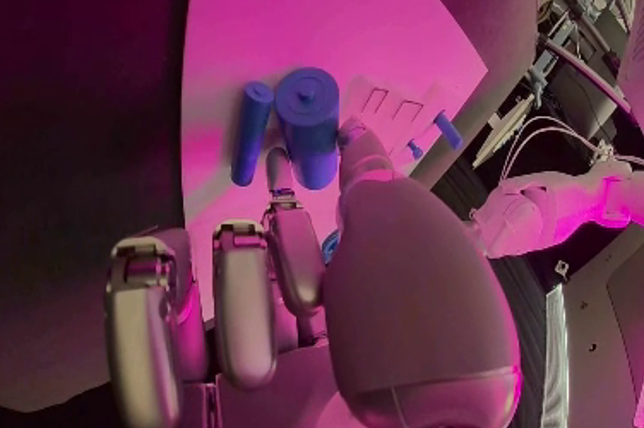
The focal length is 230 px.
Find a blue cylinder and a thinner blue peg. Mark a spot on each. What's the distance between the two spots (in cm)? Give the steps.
Blue cylinder: pixel (309, 124), depth ~ 11.3 cm
Thinner blue peg: pixel (252, 134), depth ~ 10.8 cm
Difference in the image plane ~ 2.8 cm
Depth difference = 11.3 - 10.8 = 0.5 cm
Straight-line distance = sqrt(difference in the image plane**2 + depth difference**2) = sqrt(2.8**2 + 0.5**2) = 2.8 cm
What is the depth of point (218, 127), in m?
0.11
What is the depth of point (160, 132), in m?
0.09
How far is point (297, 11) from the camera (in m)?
0.09
